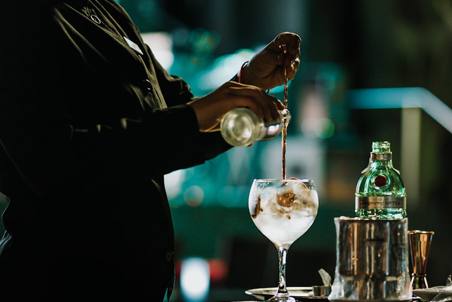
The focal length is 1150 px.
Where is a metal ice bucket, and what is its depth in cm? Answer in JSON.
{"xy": [371, 260], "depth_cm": 179.0}
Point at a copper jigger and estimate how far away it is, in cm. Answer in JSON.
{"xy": [419, 257], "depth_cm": 217.3}
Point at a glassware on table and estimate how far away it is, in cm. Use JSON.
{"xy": [283, 221], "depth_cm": 195.9}
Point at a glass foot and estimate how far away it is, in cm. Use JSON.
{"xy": [282, 301], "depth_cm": 198.1}
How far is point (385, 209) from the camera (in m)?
2.183
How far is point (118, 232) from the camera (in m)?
2.019
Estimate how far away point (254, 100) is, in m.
1.869
